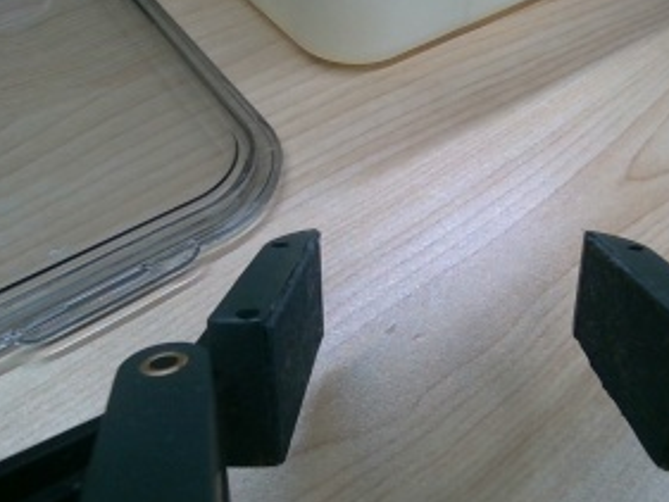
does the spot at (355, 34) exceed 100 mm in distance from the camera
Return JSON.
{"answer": true}
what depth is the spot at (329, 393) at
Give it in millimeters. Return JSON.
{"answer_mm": 114}
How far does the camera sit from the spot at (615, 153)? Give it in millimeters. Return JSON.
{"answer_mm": 151}
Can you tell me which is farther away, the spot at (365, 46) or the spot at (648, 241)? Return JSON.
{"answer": "spot at (365, 46)"}
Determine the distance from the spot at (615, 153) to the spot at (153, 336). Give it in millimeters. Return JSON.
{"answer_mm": 141}
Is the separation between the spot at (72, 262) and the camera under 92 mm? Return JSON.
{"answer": false}
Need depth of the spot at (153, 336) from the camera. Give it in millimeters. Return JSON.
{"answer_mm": 124}
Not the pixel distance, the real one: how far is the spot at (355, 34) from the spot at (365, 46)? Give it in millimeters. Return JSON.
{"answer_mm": 6}
